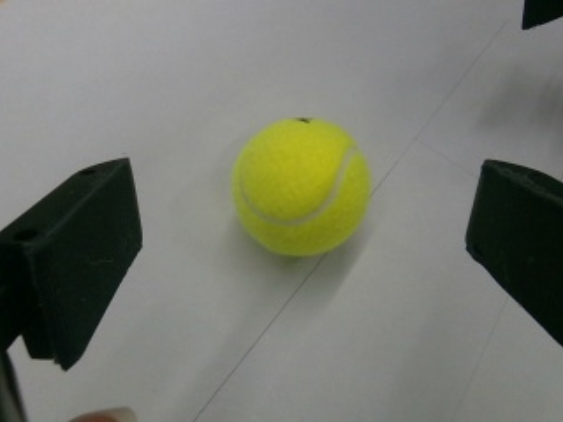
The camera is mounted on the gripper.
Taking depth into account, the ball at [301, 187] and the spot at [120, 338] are 108 millimeters apart.
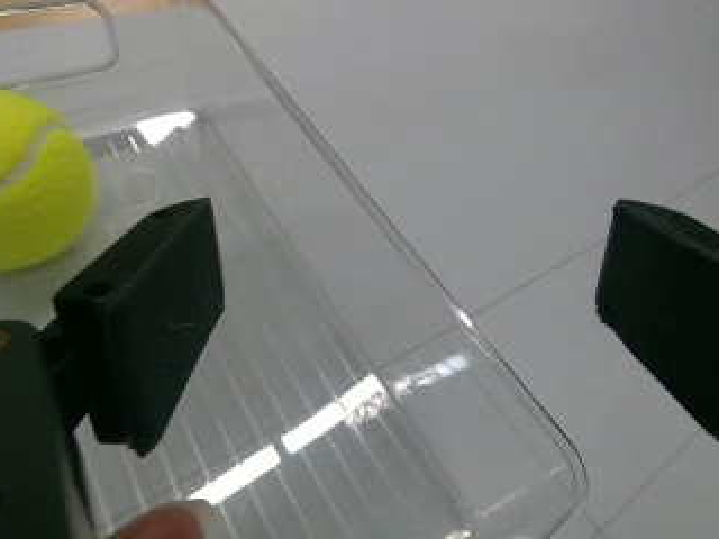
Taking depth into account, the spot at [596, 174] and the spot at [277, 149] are 188 millimeters apart.
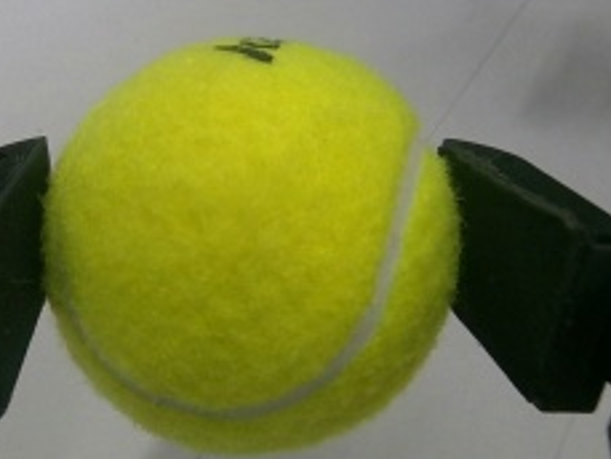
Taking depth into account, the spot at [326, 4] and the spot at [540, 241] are 258 millimeters apart.
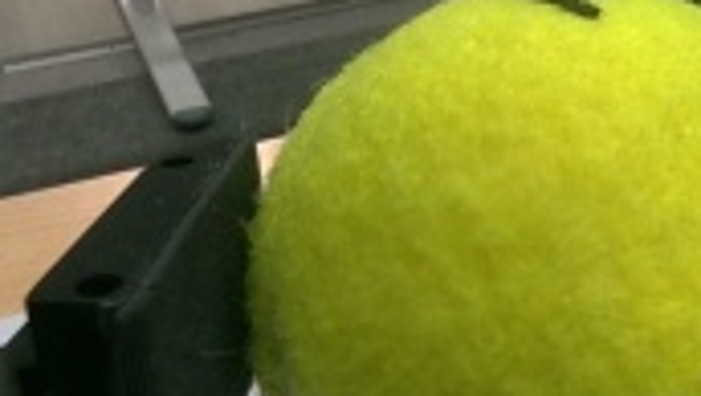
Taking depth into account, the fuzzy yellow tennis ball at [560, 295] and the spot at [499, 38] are 20 millimeters apart.
